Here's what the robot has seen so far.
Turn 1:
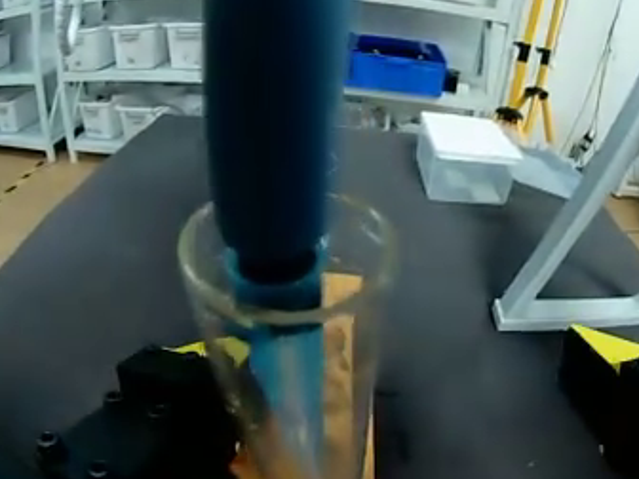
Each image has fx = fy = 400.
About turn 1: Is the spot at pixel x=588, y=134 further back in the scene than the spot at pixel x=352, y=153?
yes
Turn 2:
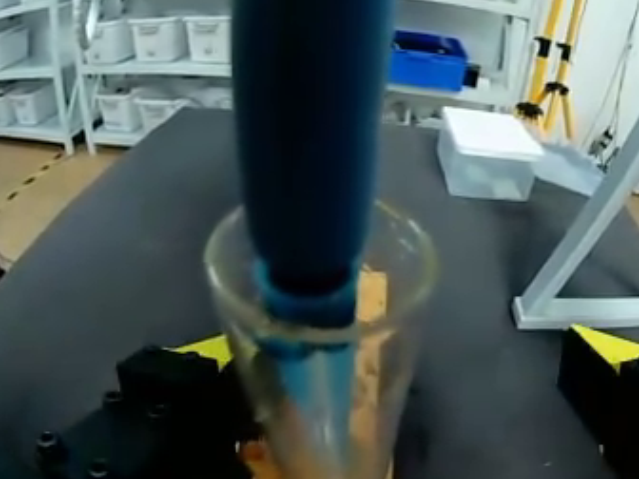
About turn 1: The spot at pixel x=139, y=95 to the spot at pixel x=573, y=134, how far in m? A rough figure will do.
2.7 m
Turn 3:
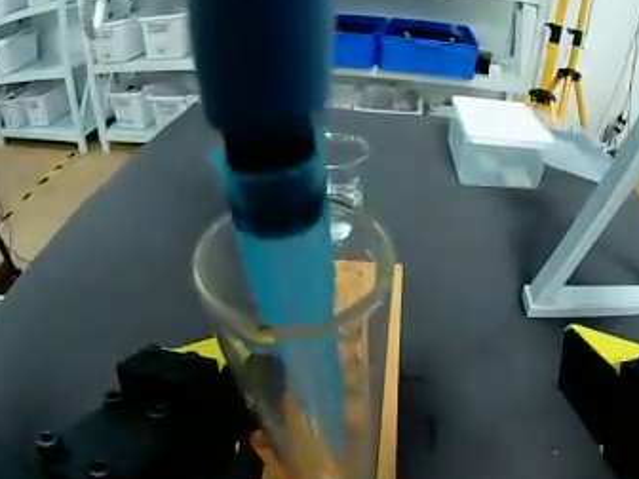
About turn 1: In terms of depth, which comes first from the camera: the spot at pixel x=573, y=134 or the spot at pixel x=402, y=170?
the spot at pixel x=402, y=170
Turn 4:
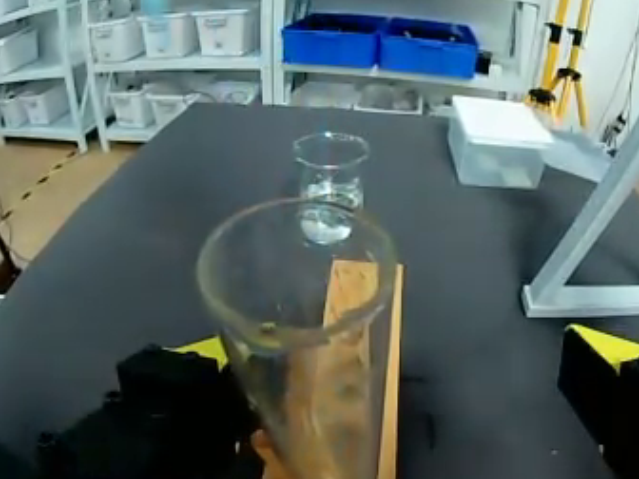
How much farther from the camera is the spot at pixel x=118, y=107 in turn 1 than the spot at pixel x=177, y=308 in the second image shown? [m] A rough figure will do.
1.6 m
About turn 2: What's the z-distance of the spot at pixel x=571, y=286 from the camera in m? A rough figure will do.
0.3 m
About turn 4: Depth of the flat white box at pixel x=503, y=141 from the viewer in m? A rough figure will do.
0.4 m
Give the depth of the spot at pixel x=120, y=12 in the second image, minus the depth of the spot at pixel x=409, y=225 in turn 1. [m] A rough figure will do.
1.7 m
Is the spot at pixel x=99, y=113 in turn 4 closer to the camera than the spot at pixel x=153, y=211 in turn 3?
no
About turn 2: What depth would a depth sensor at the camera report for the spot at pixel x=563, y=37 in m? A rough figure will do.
1.7 m
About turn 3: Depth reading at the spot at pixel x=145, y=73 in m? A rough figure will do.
2.2 m
